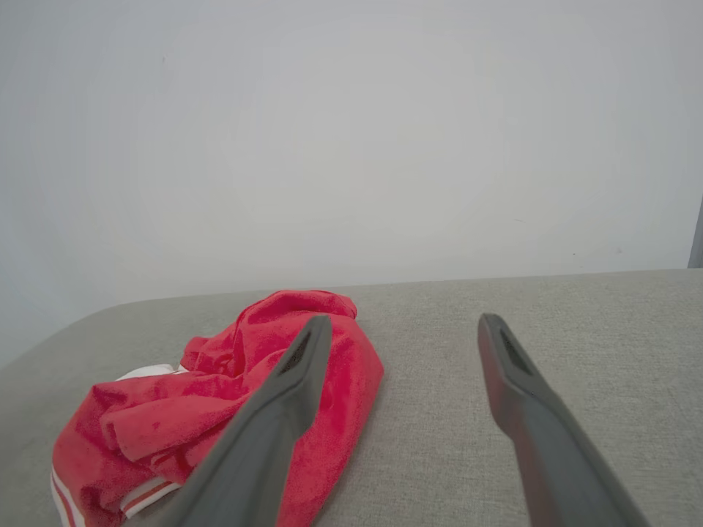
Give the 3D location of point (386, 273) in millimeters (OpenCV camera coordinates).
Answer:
(63, 18, 647)

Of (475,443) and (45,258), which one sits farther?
(45,258)

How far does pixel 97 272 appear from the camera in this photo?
0.858m

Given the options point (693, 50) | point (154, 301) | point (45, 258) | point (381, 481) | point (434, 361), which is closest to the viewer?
point (381, 481)

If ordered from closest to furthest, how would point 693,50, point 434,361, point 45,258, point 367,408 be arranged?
point 367,408 → point 434,361 → point 693,50 → point 45,258

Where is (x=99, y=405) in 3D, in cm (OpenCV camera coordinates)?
(-15.9, 9.1, 24.8)

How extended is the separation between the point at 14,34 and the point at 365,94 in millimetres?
621

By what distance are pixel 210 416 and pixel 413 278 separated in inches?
18.14

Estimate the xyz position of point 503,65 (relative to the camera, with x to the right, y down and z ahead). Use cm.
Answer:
(20.2, -26.5, 46.2)

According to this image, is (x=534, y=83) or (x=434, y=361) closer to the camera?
(x=434, y=361)

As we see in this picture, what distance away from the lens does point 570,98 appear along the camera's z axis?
1.487 feet

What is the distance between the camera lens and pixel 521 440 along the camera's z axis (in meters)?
0.068

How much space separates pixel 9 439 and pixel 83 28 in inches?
23.71

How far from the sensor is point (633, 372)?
244 mm

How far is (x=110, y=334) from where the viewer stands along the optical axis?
541 mm

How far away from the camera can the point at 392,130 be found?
0.540 metres

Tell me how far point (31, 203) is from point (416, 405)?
0.929 metres

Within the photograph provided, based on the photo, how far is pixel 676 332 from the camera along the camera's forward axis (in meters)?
0.270

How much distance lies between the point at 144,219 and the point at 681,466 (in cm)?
83.6

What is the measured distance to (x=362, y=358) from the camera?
264 mm

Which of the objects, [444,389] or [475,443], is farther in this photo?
[444,389]

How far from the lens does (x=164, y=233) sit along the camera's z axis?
0.750m

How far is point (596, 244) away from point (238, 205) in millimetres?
599
